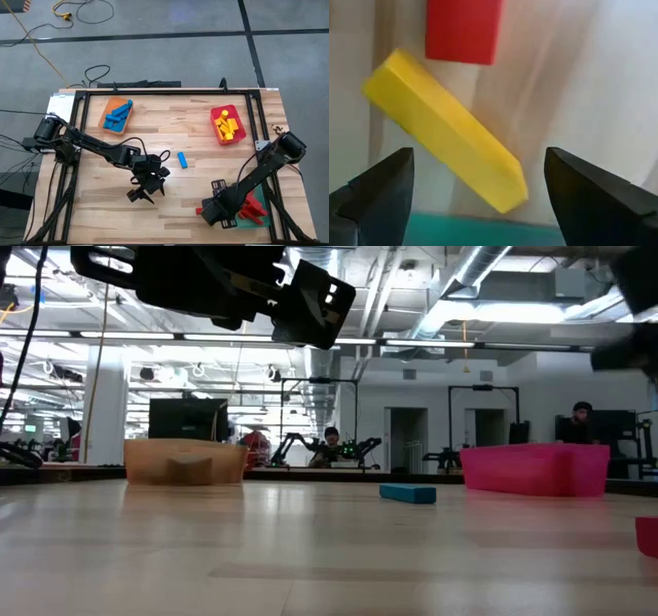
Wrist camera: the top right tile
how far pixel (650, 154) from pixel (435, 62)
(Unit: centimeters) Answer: Straight line: 11 cm.
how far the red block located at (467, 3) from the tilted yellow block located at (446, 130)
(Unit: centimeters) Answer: Straight line: 4 cm.
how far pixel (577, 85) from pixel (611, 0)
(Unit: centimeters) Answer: Straight line: 3 cm.
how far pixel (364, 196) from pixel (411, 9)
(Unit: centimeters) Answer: Straight line: 7 cm.
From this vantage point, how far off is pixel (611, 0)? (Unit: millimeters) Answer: About 111 mm from the camera.
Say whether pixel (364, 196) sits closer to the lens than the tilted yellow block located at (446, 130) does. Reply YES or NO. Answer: YES
